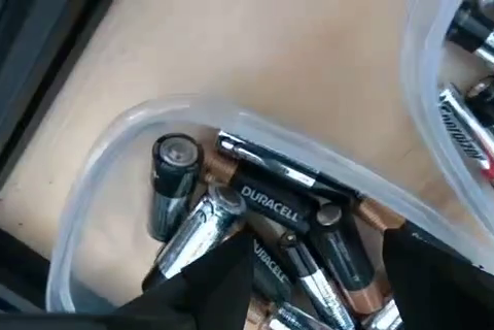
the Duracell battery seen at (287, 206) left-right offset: 0.5 inches left
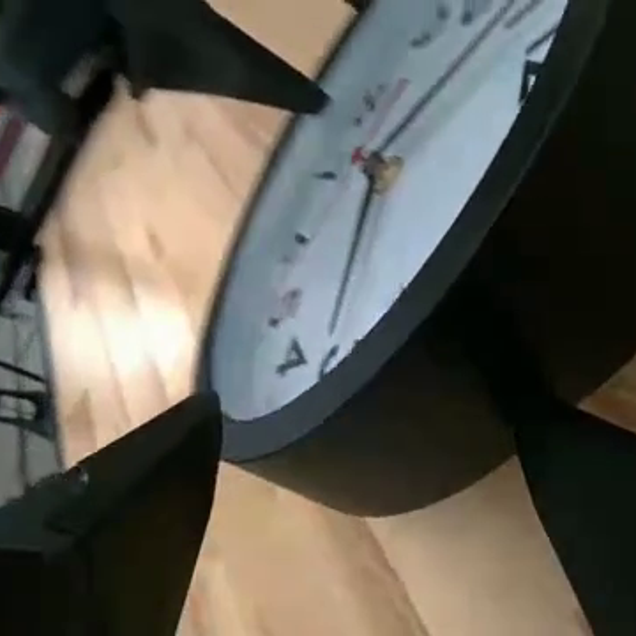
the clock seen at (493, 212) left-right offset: 0.6 inches right
